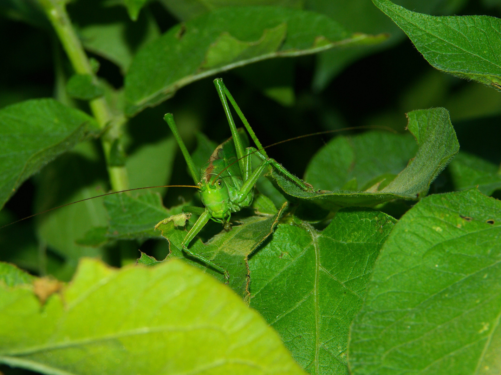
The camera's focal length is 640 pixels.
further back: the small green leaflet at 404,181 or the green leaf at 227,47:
the green leaf
